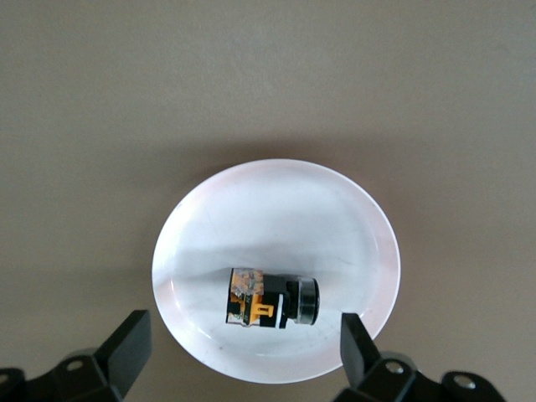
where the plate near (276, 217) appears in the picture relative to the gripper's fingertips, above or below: above
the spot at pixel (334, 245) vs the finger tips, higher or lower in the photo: higher
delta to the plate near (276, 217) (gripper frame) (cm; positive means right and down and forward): [+2, -4, +9]
